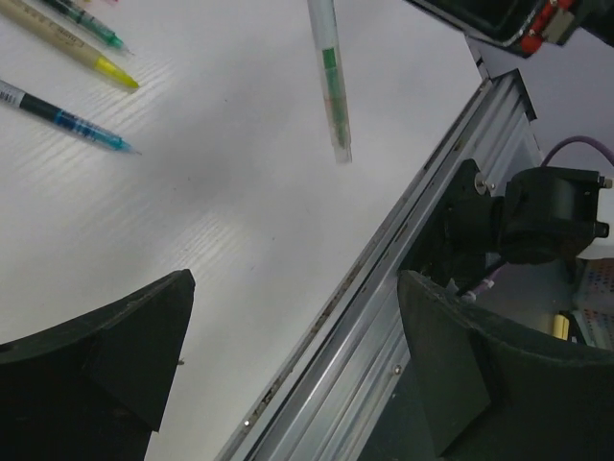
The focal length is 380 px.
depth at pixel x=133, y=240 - 23cm
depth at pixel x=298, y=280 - 31cm
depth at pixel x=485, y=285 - 48cm
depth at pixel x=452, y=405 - 9cm
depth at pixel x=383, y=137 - 39cm
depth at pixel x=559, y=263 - 65cm
